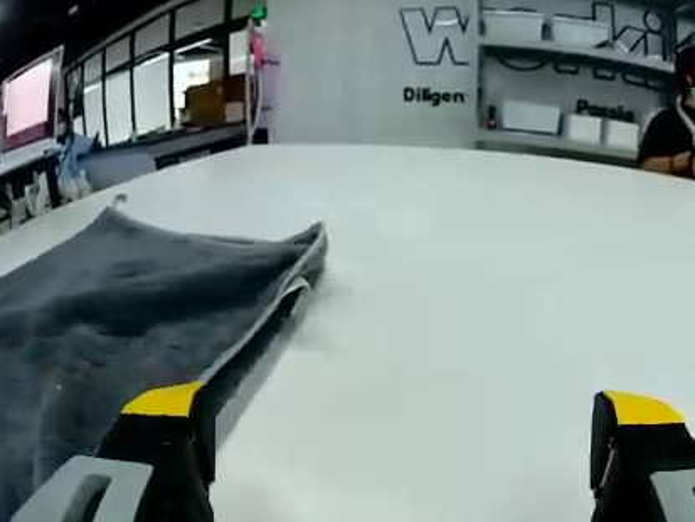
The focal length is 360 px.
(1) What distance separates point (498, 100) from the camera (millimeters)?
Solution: About 2149 mm.
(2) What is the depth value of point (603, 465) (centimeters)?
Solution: 6.3 cm, roughly.
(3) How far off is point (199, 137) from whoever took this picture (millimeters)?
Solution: Its depth is about 2300 mm.
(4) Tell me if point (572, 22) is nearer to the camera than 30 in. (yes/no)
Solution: No.
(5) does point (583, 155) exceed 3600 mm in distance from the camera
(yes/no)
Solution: No.
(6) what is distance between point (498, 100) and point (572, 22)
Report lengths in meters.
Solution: It's about 0.797 m.
